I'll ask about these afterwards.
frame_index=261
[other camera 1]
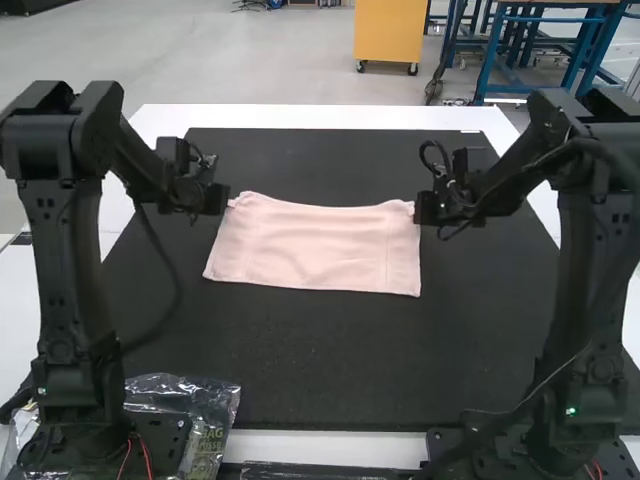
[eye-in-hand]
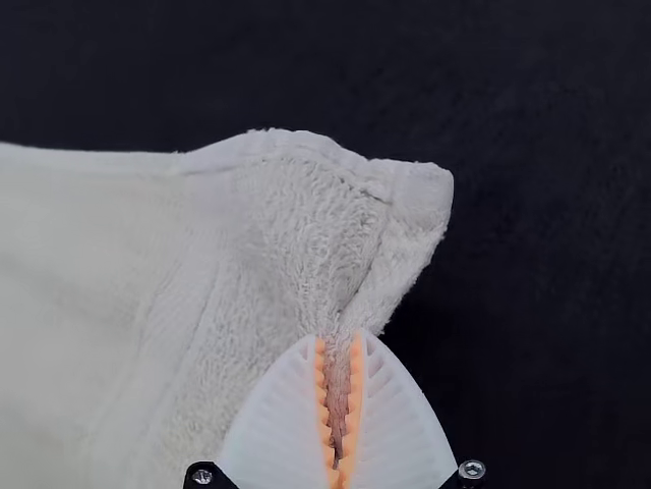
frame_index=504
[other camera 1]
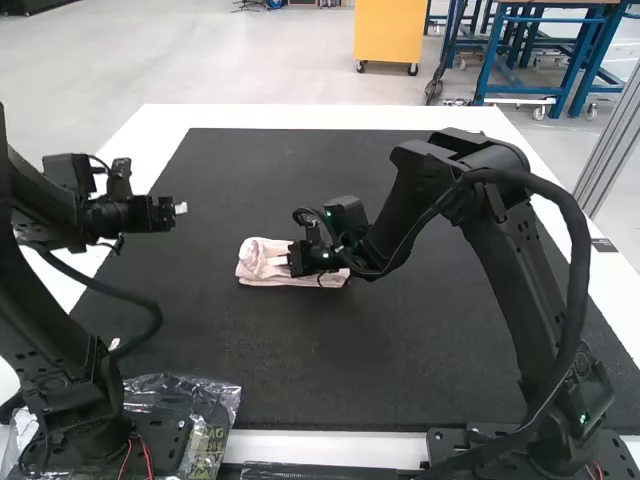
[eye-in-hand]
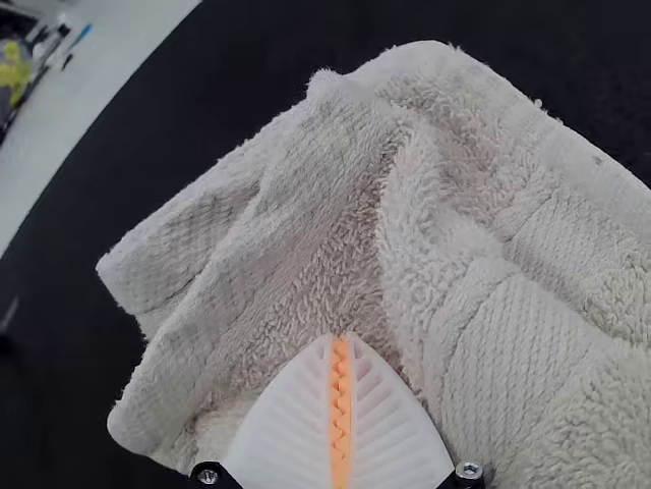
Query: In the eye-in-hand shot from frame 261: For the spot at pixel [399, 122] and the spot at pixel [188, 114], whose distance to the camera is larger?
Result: The spot at pixel [188, 114].
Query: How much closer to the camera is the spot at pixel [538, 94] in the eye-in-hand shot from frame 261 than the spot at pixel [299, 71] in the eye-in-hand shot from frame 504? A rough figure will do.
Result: 6 cm.
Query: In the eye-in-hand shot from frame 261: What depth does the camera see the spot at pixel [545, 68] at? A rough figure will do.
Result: 17 cm.
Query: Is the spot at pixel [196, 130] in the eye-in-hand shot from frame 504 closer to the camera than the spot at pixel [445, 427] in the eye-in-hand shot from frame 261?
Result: No.
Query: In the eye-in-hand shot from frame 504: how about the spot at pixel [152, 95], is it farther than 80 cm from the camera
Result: No.
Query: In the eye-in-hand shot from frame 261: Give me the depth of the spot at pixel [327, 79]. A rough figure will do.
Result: 20 cm.
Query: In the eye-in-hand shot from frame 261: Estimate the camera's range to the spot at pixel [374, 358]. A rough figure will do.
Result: 14 cm.
